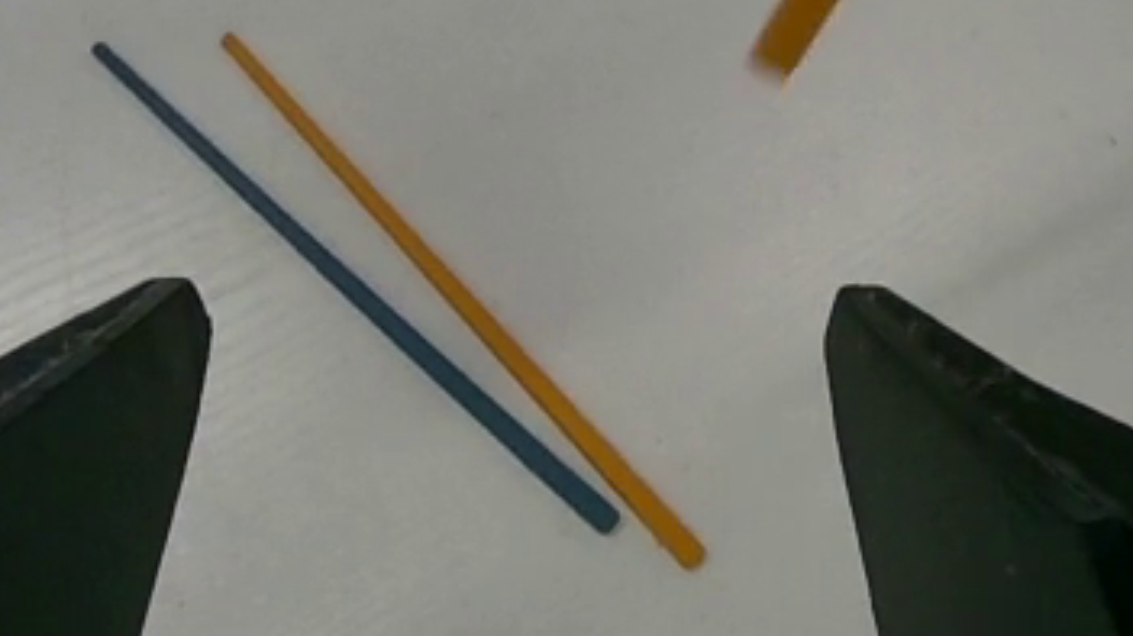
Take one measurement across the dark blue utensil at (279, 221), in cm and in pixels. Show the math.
Physical span ≈ 18.6 cm
Edge pixels: (94, 52), (614, 526)
Apparent span = √((614 − 94)² + (526 − 52)²) = 704 px
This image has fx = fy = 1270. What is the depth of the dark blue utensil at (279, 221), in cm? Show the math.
Depth = focal length × physical span / apparent span = 1270 × 18.6 / 704 = 33.6 cm
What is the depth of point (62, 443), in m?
0.11
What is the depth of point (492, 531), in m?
0.32
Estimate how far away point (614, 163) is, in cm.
35.2
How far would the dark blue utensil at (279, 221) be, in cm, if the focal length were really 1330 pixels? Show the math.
Depth = focal length × physical span / apparent span = 1330 × 18.6 / 704 = 35.1 cm
